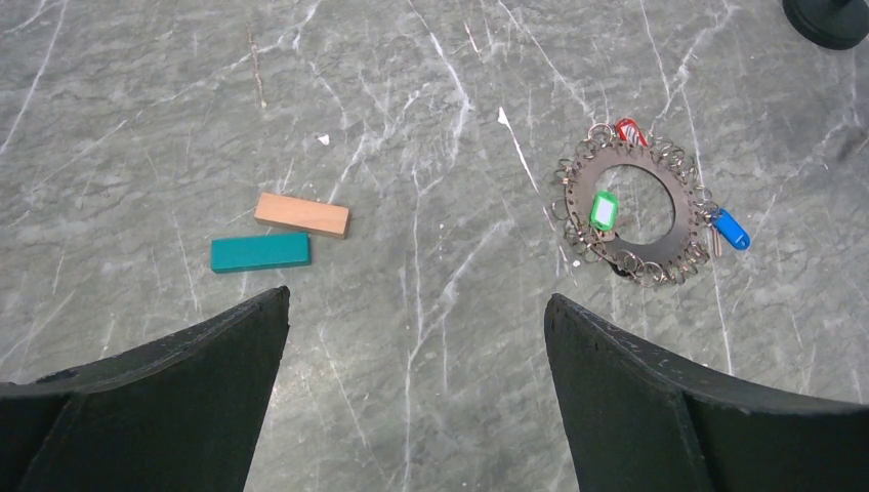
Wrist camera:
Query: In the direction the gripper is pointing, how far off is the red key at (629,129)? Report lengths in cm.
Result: approximately 30.6 cm
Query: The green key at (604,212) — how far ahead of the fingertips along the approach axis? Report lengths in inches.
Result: approximately 8.3 in
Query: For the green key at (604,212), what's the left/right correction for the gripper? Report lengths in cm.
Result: right 16.5 cm
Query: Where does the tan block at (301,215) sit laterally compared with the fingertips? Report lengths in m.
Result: left 0.106 m
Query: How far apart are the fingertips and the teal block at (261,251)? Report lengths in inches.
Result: approximately 9.8 in
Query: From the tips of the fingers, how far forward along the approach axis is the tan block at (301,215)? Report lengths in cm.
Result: approximately 17.3 cm
